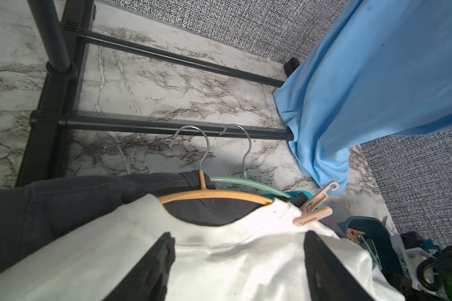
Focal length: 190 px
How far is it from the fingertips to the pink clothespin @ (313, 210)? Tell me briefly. Looks like 20.3 cm.
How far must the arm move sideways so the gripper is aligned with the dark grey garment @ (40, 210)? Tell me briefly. 14.3 cm left, more or less.
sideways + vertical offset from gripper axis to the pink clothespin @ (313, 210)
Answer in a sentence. The gripper should go 10.6 cm right and 11.9 cm down.
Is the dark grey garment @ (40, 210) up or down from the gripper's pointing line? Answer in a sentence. It's down in the gripper's frame.
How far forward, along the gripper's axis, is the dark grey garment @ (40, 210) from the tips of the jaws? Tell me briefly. Roughly 4.1 cm.
